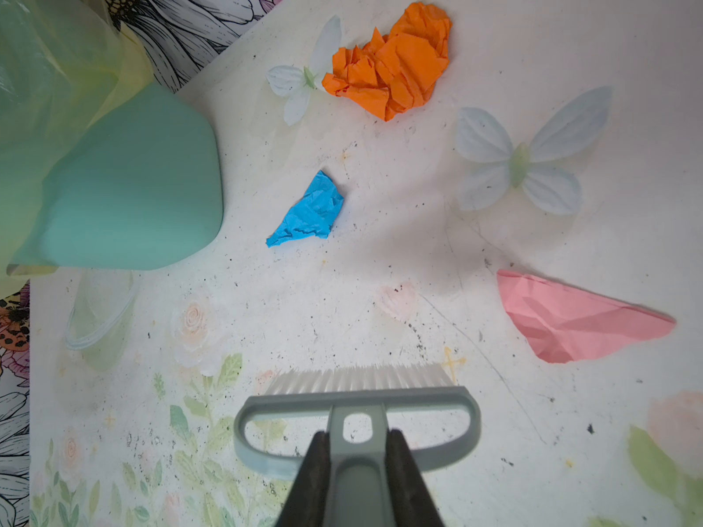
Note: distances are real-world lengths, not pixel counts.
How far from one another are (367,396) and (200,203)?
32.0cm

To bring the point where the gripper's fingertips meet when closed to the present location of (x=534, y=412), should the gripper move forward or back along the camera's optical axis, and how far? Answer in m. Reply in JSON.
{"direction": "forward", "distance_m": 0.113}

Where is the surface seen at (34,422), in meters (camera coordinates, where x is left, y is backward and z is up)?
(0.636, -0.591, -0.298)

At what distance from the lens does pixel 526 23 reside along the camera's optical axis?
0.782 feet

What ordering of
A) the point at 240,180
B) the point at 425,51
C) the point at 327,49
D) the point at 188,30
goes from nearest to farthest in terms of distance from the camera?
the point at 425,51 → the point at 327,49 → the point at 240,180 → the point at 188,30

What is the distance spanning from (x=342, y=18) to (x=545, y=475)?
0.429 m

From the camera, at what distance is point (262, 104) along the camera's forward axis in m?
0.371

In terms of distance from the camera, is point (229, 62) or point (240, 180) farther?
point (229, 62)

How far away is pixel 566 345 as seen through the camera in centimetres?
19.8

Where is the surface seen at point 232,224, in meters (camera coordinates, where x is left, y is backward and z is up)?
(0.148, -0.374, 0.044)

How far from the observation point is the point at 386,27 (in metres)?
0.300

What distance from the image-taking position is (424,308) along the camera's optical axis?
0.250m

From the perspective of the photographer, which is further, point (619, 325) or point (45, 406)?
point (45, 406)

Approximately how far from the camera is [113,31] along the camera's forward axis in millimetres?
267

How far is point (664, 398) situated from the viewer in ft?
0.570

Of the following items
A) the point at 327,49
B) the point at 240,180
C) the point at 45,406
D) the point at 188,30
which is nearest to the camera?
the point at 327,49

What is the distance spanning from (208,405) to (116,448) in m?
0.224

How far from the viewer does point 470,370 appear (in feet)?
0.745

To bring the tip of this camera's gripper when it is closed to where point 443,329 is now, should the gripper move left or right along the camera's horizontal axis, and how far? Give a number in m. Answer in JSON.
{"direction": "right", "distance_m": 0.075}

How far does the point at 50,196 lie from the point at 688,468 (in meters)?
0.468

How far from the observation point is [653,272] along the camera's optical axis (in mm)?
184

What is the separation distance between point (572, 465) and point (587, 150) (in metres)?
0.204

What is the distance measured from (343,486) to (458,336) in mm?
189

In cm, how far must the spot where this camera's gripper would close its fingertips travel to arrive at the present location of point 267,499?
29.2

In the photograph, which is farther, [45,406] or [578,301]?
[45,406]

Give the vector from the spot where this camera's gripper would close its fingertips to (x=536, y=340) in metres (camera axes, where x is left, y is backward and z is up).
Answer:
(-0.129, -0.110, 0.004)

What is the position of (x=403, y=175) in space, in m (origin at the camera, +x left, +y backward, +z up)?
(-0.048, -0.274, 0.075)
